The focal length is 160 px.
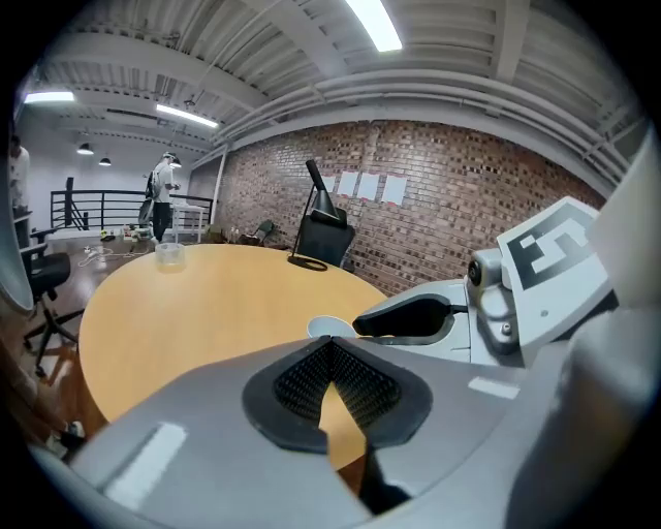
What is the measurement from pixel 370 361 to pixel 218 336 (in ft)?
0.970

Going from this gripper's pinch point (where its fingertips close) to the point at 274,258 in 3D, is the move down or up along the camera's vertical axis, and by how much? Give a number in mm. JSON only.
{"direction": "up", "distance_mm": 72}

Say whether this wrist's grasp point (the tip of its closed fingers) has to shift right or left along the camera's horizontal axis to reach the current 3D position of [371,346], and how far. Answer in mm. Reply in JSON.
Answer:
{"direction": "right", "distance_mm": 19}

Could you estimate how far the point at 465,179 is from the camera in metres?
1.123

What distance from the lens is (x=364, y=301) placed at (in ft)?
1.829

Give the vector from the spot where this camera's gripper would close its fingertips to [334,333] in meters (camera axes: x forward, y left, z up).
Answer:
(0.127, 0.001, -0.060)

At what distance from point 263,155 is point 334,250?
2.672 metres

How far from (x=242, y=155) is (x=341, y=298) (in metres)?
4.215

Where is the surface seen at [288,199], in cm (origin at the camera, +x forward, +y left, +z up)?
(229.3, 63.5, 97.7)

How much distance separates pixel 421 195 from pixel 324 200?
1198 mm

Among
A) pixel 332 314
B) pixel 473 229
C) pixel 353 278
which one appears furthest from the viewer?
pixel 473 229

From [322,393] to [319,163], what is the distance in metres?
2.367

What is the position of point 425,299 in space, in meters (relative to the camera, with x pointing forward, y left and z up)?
(0.128, -0.088, -0.034)

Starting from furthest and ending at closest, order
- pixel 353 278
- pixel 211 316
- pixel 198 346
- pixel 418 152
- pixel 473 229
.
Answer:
1. pixel 418 152
2. pixel 473 229
3. pixel 353 278
4. pixel 211 316
5. pixel 198 346

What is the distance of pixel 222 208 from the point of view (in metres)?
3.553

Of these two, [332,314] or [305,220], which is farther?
[305,220]

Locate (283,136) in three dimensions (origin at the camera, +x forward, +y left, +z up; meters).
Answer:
(2.294, 0.824, 2.258)

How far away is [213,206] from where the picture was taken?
12.101ft

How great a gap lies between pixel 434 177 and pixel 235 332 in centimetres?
187.9

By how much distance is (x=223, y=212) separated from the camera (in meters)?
3.522

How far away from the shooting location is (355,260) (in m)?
1.783

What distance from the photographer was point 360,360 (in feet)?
0.254

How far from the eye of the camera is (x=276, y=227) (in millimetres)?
2474

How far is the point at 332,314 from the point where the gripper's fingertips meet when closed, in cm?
32.6

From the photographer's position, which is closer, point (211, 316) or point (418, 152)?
point (211, 316)

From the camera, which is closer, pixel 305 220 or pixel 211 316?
pixel 211 316

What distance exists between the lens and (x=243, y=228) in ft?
9.974
